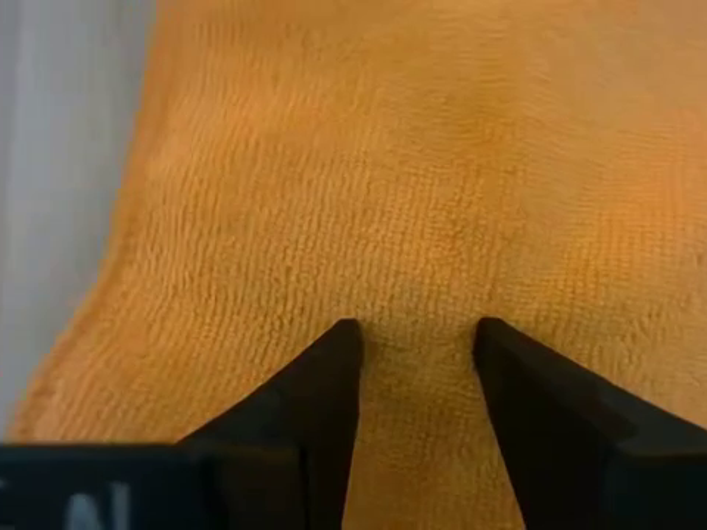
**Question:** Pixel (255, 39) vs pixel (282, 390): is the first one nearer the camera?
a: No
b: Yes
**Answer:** a

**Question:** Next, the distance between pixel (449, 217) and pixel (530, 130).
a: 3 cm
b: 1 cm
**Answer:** a

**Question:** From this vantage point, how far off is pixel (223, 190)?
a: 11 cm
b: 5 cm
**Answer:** a

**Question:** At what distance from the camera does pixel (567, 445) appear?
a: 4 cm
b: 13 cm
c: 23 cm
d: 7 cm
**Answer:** d

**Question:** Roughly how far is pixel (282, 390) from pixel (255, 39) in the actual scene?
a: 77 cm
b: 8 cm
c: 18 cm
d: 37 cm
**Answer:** b

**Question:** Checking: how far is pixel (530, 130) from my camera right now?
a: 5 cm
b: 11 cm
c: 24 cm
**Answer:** b

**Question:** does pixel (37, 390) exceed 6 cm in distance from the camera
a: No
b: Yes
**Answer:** b

